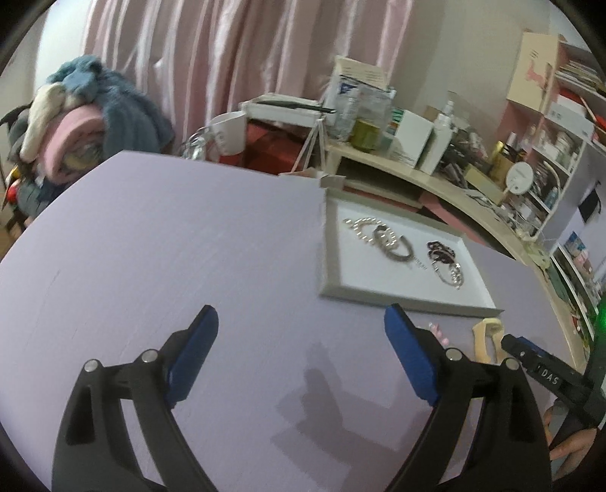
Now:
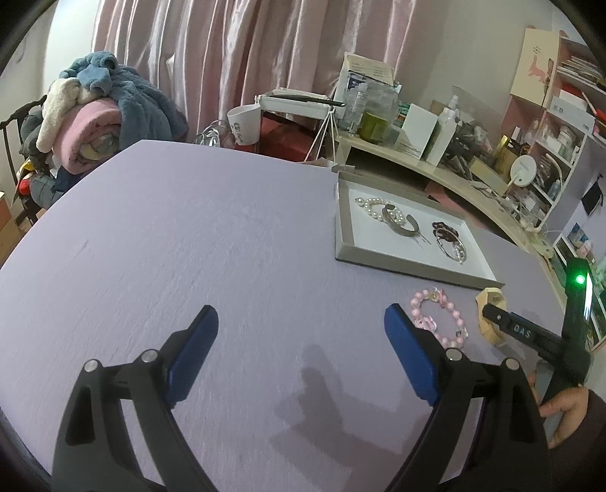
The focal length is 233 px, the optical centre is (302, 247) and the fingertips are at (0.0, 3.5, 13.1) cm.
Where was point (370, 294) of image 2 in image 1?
[359, 326]
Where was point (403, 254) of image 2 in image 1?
[395, 285]
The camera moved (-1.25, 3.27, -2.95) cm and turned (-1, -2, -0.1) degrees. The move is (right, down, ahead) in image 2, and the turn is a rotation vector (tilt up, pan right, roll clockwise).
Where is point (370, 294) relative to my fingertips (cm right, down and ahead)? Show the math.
Same point in image 1: (359, 326)
Lens distortion: too large to triangulate
Estimated depth ≈ 24.4 cm
Right of the camera ≈ 7.5 cm
Down from the camera ≈ 5.1 cm
From the fingertips = (right, down, depth) − fingertips = (7.5, 5.1, 24.4) − (0.0, 3.5, 13.1) = (7.5, 1.6, 11.3) cm
Is that point where the fingertips would close? no
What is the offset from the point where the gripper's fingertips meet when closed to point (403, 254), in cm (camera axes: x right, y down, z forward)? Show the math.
Same point in image 1: (395, 285)
Lens distortion: small
With the camera's turn undone = (395, 285) rotated by (1, 2, 0.1) degrees = (404, 282)
Parallax in y = 282 − 254 = 28 px
Pixels from centre = 282 − 247 = 35 px
Depth = (focal length × move down − pixels from centre × move ahead) / parallax = (233 × 3.27 − 35 × (-2.95)) / 28 = (761.91 − (-103.25)) / 28 = 865.16 / 28 = 30.9 cm
Right of the camera ≈ 14.4 cm
Down from the camera ≈ 1.1 cm
From the fingertips = (right, down, depth) − fingertips = (14.4, 1.1, 30.9) − (0.0, 3.5, 13.1) = (14.4, -2.4, 17.8) cm
Is that point where the fingertips would close? no
